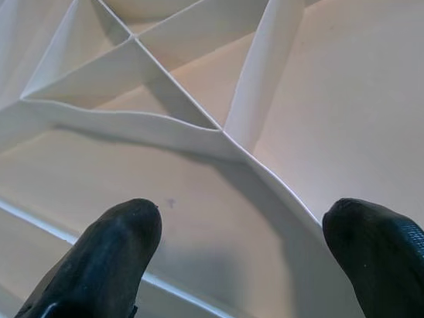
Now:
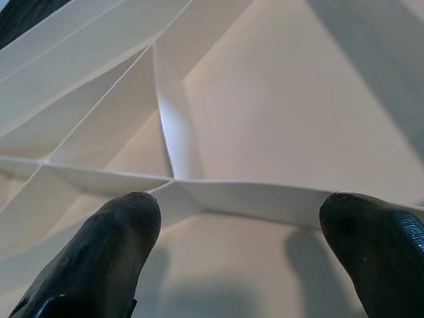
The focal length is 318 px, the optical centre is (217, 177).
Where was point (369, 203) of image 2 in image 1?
on the gripper
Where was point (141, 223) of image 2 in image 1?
on the gripper
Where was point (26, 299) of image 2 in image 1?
on the gripper
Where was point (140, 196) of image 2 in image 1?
on the gripper
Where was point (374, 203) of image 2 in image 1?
on the gripper
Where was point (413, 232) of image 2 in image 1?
on the gripper
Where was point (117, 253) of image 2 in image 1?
on the gripper
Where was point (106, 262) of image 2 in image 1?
on the gripper
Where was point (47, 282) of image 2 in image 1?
on the gripper
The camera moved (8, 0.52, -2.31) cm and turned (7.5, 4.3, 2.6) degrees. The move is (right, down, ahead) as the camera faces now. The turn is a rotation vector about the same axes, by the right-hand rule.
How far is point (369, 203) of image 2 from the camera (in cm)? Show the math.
Same point in image 1: it moves with the camera, so can't triangulate
Depth ≈ 8.1 cm
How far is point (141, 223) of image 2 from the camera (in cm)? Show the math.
Same point in image 1: it moves with the camera, so can't triangulate
Depth ≈ 8.7 cm
